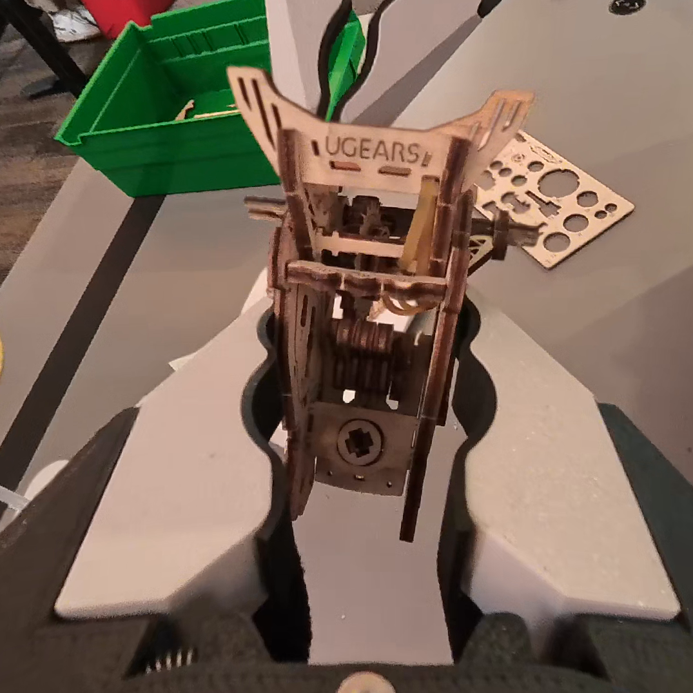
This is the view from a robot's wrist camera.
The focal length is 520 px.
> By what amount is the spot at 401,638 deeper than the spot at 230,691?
0.273 metres
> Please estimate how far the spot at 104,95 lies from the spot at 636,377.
0.641 metres
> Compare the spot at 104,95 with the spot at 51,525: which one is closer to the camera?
The spot at 51,525
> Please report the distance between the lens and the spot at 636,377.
0.352 metres
